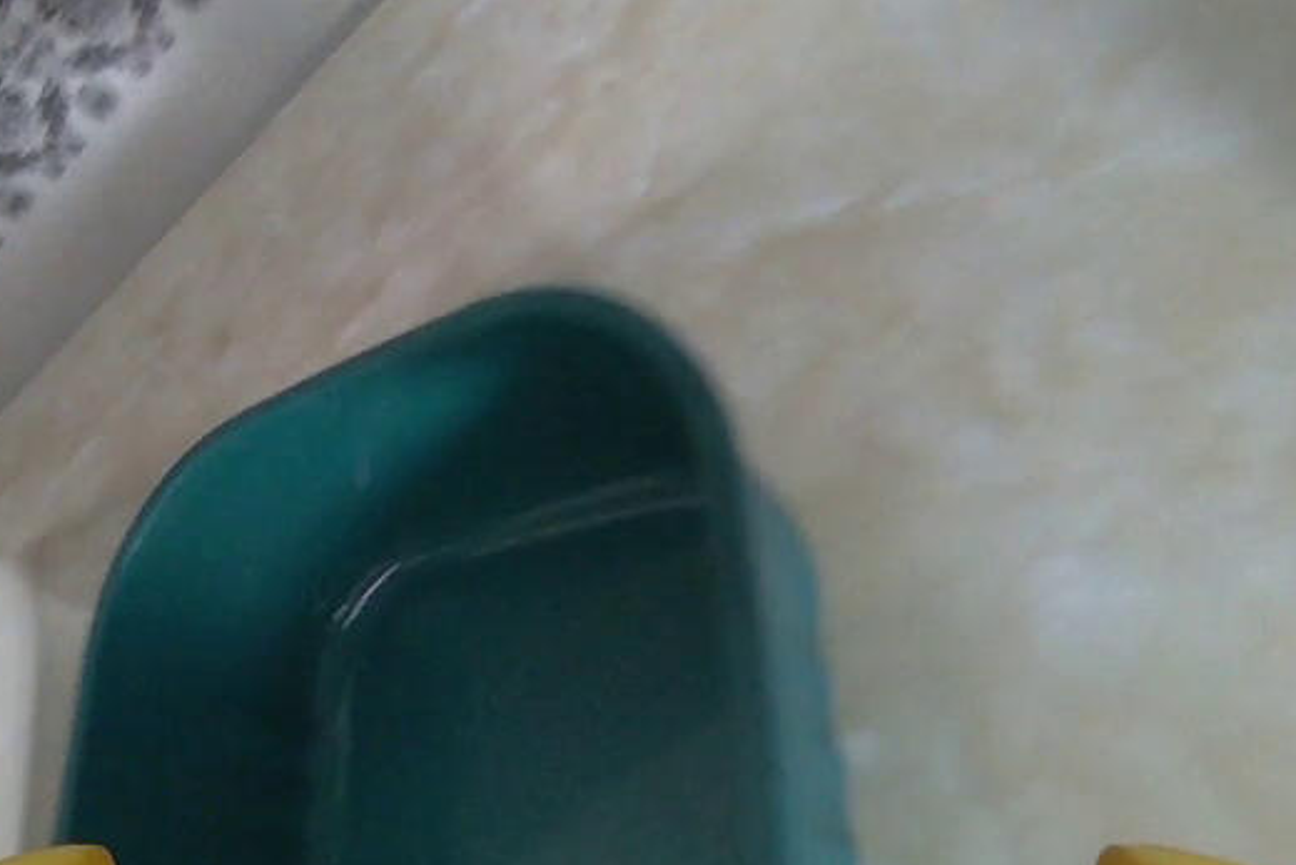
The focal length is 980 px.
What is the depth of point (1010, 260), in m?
0.197
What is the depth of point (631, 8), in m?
0.286
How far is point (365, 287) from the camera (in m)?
0.318
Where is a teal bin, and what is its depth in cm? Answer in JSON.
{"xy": [454, 771], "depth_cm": 23.2}
